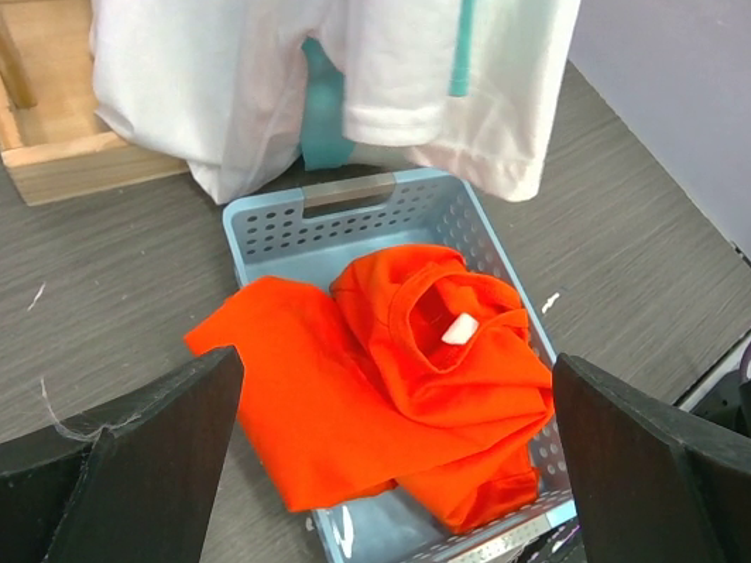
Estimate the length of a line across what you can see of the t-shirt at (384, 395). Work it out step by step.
Actual size ≈ 18.5 cm
Edges: (336, 278), (435, 517)
Apparent size = √((435 − 336)² + (517 − 278)²) = 259 px
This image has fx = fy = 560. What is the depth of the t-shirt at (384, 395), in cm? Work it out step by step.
Distance from the camera = focal length × actual size / apparent size = 560 × 18.5 / 259 = 40.0 cm
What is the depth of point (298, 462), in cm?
31.4
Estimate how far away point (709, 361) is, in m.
0.585
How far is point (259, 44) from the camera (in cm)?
34.3
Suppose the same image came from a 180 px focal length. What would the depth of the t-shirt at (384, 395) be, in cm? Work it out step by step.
Distance from the camera = focal length × actual size / apparent size = 180 × 18.5 / 259 = 12.9 cm
